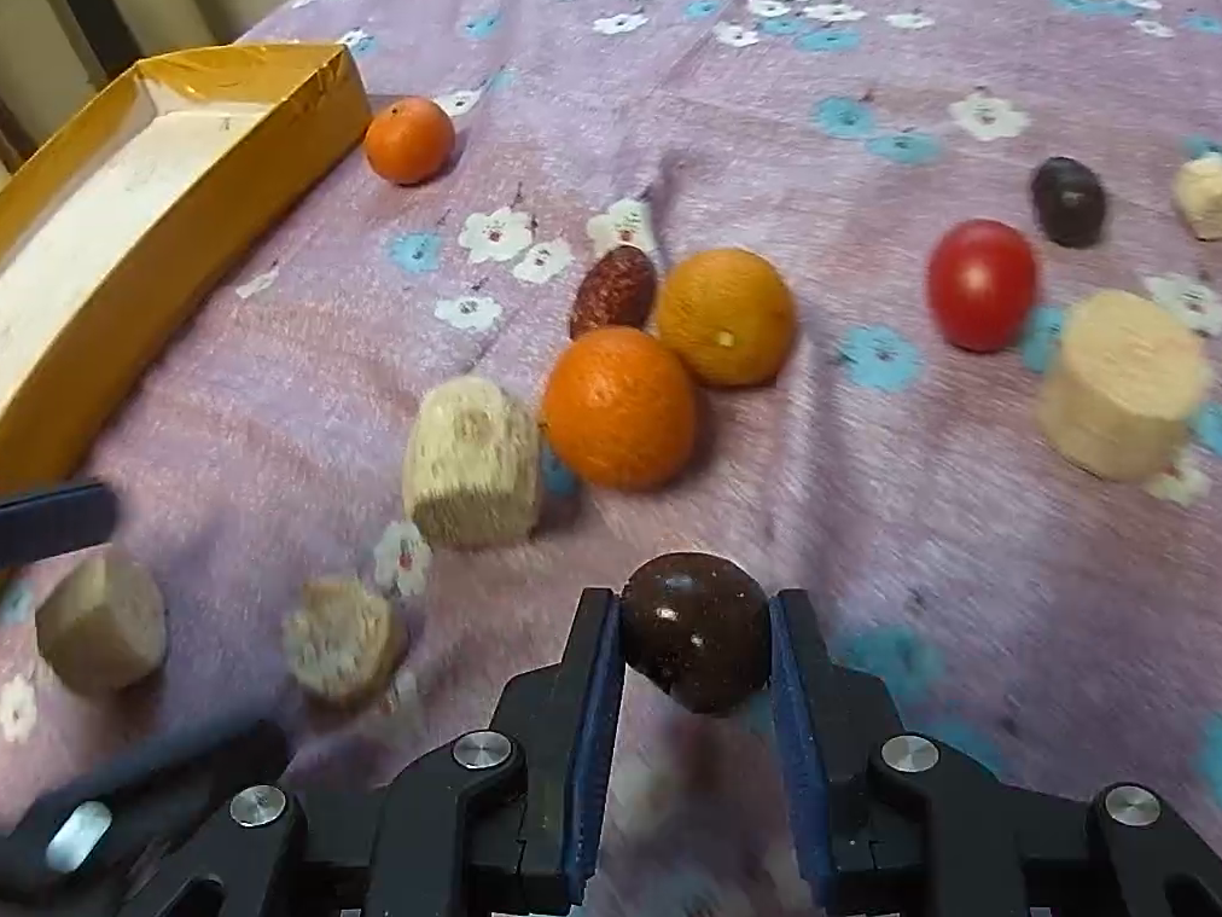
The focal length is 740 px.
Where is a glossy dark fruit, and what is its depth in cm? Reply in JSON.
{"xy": [694, 628], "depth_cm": 11.3}
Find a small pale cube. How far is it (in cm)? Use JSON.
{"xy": [1211, 198], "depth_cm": 17.7}
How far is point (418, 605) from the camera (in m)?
0.156
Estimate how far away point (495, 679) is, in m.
0.144
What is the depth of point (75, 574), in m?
0.142
